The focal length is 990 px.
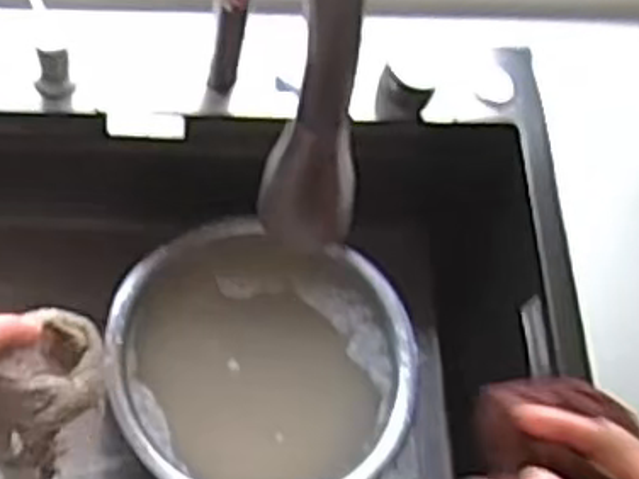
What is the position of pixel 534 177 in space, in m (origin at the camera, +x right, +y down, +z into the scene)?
(0.171, -0.052, 0.847)

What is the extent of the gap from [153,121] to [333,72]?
352 mm

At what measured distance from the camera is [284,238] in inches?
22.45

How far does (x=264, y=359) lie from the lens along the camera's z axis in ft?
2.978

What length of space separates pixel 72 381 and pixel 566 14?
2.071 feet

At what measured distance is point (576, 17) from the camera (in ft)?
3.076

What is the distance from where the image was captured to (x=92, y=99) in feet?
2.669

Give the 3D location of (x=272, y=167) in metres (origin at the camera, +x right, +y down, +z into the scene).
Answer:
(-0.026, -0.039, 0.540)

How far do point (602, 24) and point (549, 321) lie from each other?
291 millimetres

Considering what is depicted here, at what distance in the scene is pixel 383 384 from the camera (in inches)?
35.89

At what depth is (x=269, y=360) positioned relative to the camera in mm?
909

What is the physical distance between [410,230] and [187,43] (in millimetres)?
314

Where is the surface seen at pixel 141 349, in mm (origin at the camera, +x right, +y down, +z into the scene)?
(-159, 98, 875)

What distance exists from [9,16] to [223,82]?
18.2 cm

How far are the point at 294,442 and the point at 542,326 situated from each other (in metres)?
0.234

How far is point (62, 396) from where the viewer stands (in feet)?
1.596

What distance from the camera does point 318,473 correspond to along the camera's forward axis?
883 mm

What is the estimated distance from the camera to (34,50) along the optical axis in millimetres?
768
